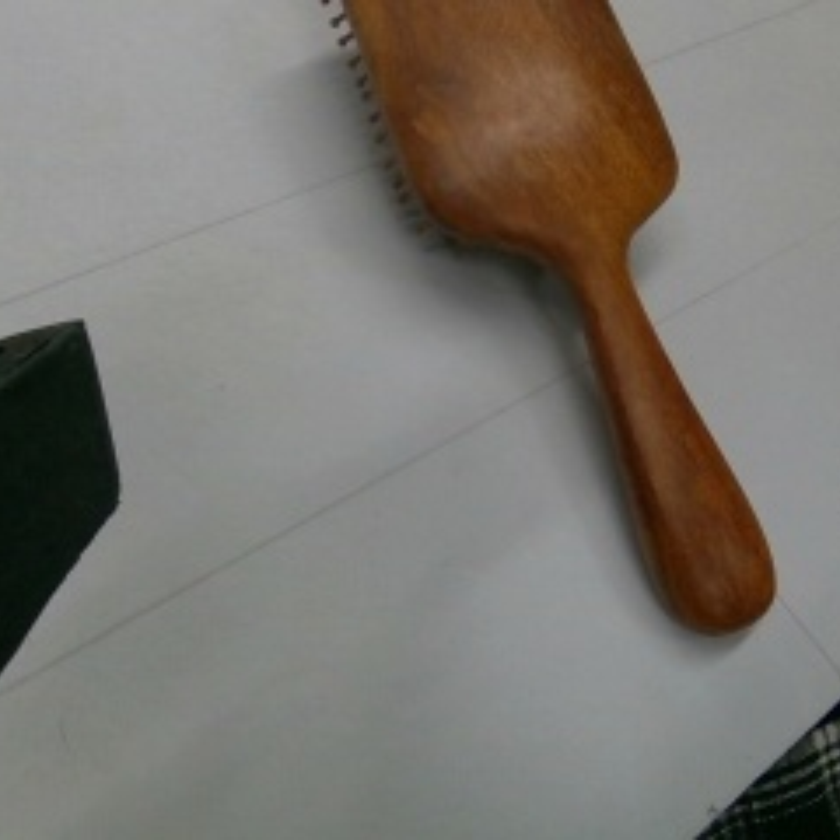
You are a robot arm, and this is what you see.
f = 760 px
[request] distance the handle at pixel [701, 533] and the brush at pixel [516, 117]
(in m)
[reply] 0.119m
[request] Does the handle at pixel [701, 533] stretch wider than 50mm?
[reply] nope
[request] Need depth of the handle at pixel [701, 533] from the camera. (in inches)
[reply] 7.2in
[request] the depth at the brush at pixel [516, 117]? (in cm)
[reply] 20.5cm
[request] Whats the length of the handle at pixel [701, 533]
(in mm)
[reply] 98mm
